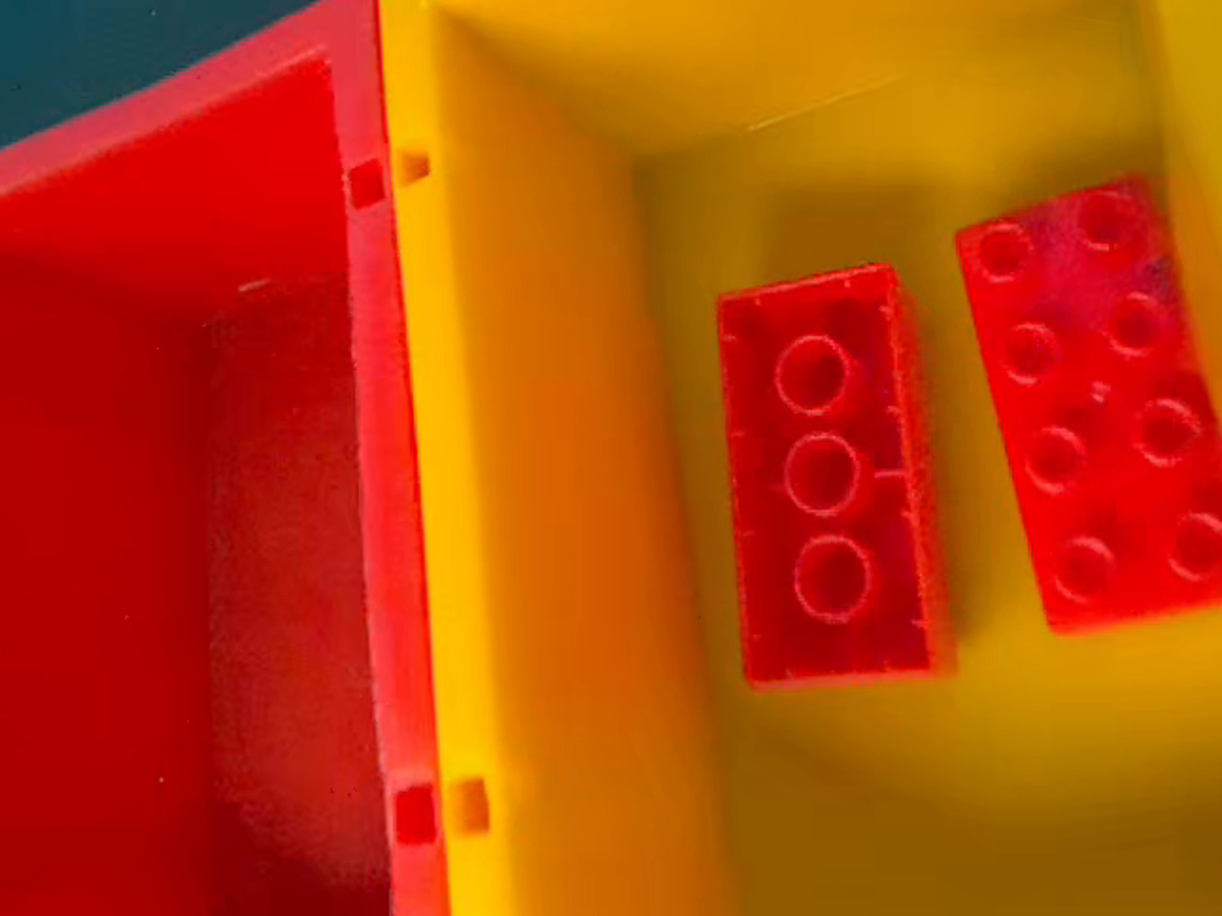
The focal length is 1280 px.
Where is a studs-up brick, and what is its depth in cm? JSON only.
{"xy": [1113, 407], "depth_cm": 19.7}
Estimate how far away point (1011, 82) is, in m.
0.220
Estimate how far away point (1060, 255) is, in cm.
20.5
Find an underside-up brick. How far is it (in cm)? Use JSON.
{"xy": [830, 473], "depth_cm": 21.7}
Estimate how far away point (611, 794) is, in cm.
18.1
